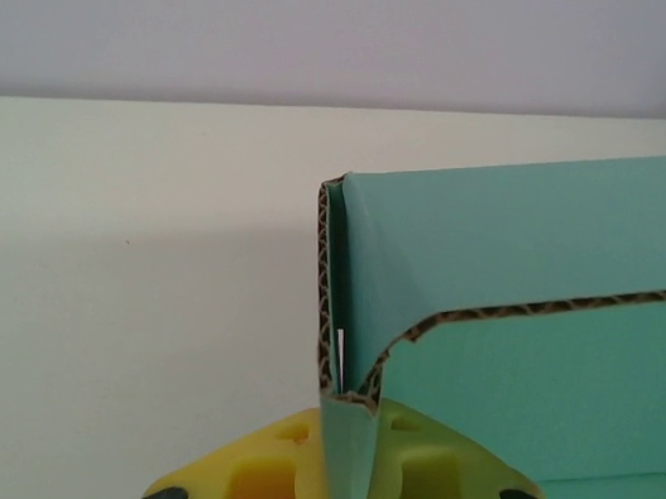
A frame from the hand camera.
- When you look at this picture and think about how far things are from the camera, which would you say is nearer, the point at 538,108 or the point at 365,94? Answer in a sentence.
- It looks like the point at 365,94 is nearer.
- Guess how far the point at 647,10 is from the lens. (in centimeters) Answer in a sentence.
- That's 54.1cm.
- What distance separates the point at 52,97 from the camera? (in centimeters) Answer in a sentence.
- It's roughly 42.8cm from the lens.
- Need depth of the point at 592,135 from the camera. (in centimeters) Tell me briefly.
- Around 60.1cm.
- Which is nearer to the camera, would you say: the point at 262,23 or the point at 650,12? Tell me briefly.
- the point at 262,23
